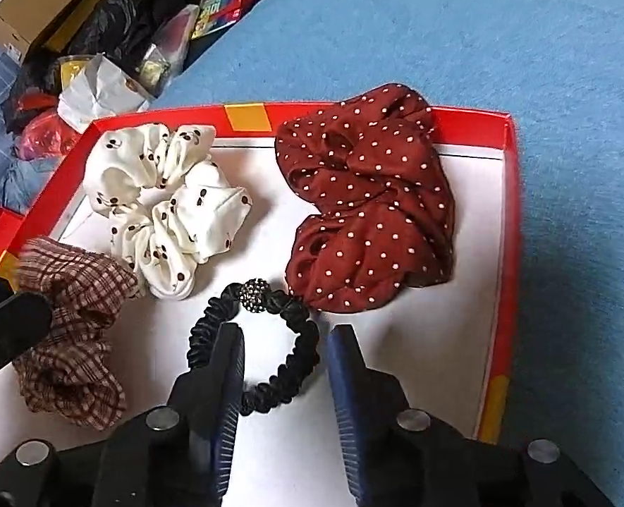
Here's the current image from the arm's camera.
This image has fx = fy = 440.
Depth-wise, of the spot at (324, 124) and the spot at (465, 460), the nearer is the spot at (465, 460).
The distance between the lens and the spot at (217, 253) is 7.2 in.
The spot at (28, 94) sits 30.2 in from the camera.
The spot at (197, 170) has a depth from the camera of 7.5 in.
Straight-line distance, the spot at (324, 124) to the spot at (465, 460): 5.8 in.
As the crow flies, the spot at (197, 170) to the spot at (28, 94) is 34.4 in.
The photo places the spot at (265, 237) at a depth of 7.9 in.
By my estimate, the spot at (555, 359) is 5.6 in from the camera.
